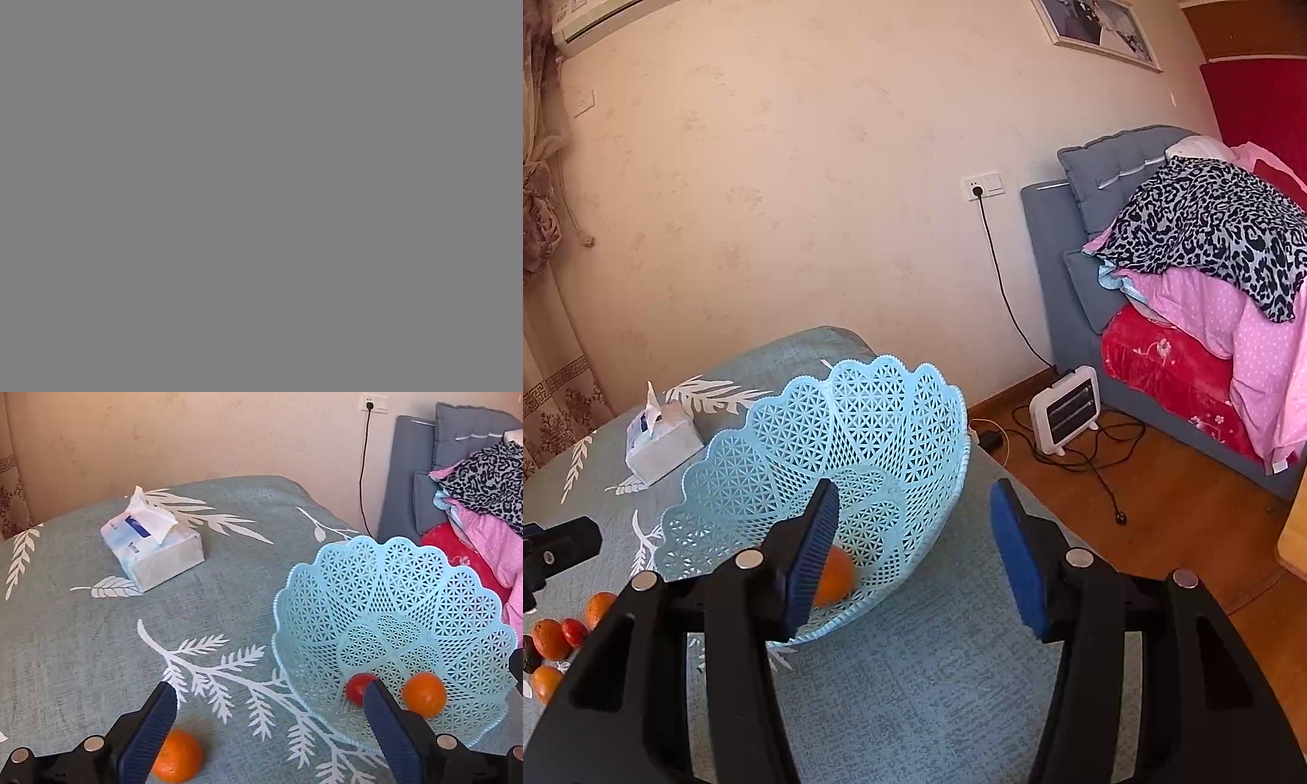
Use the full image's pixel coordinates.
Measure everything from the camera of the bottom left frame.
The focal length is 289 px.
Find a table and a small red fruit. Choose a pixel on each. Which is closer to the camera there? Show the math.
Table: pixel (38, 635), depth ≈ 25.0 cm
Small red fruit: pixel (356, 686), depth ≈ 20.6 cm
Depths: 20.6 < 25.0
Closer: small red fruit
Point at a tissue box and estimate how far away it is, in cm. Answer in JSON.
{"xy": [151, 550], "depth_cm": 28.7}
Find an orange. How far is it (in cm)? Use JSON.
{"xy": [178, 755], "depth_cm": 16.0}
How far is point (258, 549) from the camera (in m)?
0.37
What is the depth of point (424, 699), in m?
0.18
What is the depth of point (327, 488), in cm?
128.8
